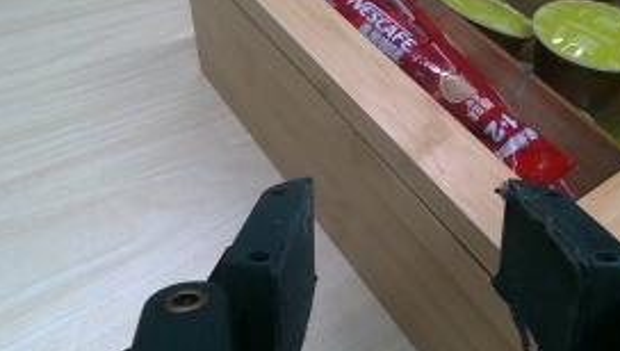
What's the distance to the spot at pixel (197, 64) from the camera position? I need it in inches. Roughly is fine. Its depth is about 12 inches.
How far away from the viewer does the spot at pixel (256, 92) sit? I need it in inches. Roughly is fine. It's about 9 inches away.
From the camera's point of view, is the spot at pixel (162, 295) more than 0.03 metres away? Yes
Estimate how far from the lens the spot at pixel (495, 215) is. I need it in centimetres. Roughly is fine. Roughly 13 centimetres from the viewpoint.
